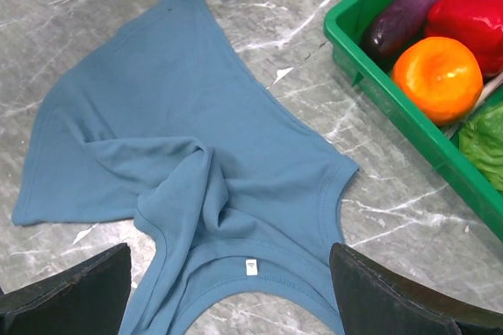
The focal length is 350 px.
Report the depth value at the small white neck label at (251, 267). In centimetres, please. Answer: About 36.4 centimetres.
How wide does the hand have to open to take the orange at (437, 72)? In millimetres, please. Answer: I'd put it at 80 millimetres.
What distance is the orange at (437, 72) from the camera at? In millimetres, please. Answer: The orange at (437, 72) sits about 326 millimetres away.
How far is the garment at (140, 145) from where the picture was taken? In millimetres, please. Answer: Its depth is about 371 millimetres.
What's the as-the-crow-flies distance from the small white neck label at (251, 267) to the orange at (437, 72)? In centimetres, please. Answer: 26.3 centimetres
